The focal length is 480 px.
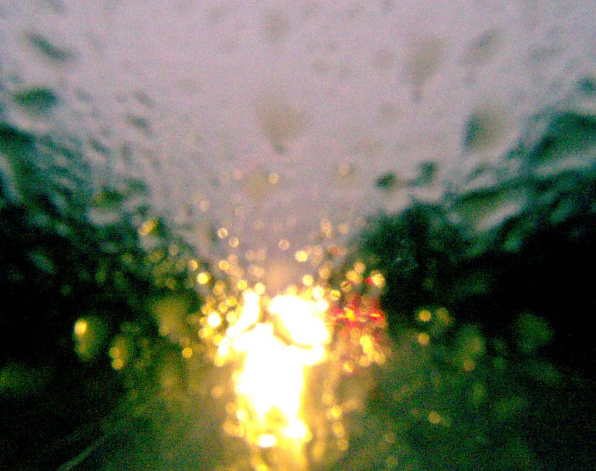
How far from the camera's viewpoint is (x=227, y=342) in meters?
22.8

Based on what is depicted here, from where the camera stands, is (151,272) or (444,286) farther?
(151,272)

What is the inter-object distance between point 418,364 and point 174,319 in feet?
70.6

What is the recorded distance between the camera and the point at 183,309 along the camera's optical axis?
1281 inches

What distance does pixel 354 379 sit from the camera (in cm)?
1024

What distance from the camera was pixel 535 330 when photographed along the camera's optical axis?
58.3 ft

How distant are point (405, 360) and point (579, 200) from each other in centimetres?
1613

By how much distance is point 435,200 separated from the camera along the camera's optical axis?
4617 cm

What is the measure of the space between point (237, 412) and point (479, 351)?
429 inches

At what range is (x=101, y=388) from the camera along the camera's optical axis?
33.0 feet

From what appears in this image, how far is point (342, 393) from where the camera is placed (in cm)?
865

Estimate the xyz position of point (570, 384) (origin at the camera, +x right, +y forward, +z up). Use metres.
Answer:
(5.18, 9.04, -2.84)

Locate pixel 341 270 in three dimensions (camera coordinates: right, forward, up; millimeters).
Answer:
(6819, 77966, -5797)

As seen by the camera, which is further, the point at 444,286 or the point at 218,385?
the point at 444,286

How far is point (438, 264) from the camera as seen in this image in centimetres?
2898

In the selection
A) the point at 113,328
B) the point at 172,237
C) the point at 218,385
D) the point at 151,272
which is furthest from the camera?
the point at 172,237

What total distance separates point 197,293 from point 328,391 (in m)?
33.3

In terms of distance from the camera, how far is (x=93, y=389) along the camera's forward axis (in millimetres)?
9924

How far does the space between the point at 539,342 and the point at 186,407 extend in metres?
13.6

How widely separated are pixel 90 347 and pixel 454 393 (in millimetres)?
15403

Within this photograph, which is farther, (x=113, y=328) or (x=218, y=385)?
(x=113, y=328)

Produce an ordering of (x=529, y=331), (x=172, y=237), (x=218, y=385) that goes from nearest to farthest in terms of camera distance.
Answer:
1. (x=218, y=385)
2. (x=529, y=331)
3. (x=172, y=237)

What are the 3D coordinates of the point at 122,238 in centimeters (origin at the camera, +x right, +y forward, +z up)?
(-1370, 3688, -25)
